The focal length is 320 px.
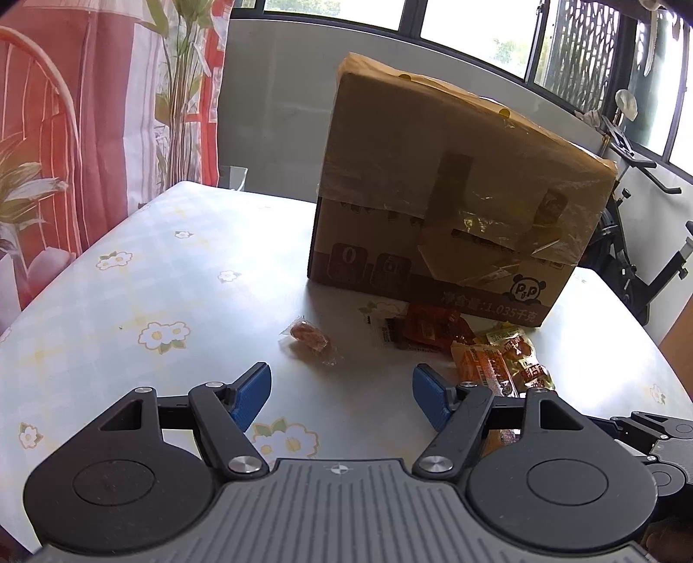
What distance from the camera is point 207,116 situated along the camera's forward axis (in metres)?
0.646

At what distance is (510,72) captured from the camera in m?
1.294

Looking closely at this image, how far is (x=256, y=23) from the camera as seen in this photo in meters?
1.003

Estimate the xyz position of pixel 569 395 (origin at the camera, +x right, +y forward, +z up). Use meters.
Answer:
(0.239, 0.266, -0.107)

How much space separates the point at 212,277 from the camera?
0.317 m

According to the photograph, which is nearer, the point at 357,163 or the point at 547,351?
the point at 357,163

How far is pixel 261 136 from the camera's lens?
1325 mm

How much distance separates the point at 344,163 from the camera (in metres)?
0.266

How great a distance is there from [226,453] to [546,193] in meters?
0.318

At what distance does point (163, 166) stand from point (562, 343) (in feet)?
2.351

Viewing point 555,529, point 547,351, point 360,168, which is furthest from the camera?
point 547,351

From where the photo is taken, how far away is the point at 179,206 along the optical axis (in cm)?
44.3

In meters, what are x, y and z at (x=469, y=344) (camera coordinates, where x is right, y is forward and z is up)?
(0.124, 0.294, -0.049)

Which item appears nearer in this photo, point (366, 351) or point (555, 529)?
point (555, 529)

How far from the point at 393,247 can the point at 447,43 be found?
160.6cm

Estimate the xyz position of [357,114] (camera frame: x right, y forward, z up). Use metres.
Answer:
(0.014, 0.238, 0.147)

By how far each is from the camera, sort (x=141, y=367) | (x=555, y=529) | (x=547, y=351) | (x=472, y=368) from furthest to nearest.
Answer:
1. (x=547, y=351)
2. (x=472, y=368)
3. (x=141, y=367)
4. (x=555, y=529)

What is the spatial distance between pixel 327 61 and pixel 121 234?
1242 mm

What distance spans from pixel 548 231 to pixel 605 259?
4.989ft

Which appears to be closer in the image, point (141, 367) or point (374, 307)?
point (141, 367)

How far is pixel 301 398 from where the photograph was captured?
22.6 cm

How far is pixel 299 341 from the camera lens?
270 millimetres

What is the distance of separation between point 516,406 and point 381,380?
17.0 centimetres
